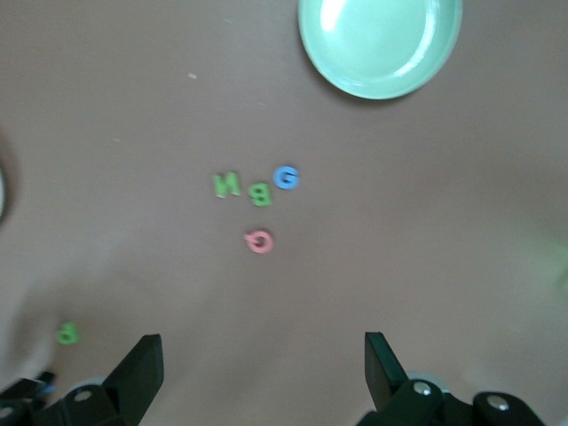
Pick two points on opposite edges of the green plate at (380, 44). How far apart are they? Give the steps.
Real span ≈ 18.6 cm
Edge pixels: (305, 50), (452, 50)
Span in pixels = 452 − 305 = 147 px
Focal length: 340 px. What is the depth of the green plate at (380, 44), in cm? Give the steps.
Distance = focal length × real span ÷ span in pixels = 340 × 18.6 ÷ 147 = 43.0 cm
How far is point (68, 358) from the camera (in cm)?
53.4
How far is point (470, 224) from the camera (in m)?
0.515
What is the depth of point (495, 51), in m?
0.457
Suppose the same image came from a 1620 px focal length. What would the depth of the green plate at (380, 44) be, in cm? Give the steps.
Distance = focal length × real span ÷ span in pixels = 1620 × 18.6 ÷ 147 = 205.0 cm
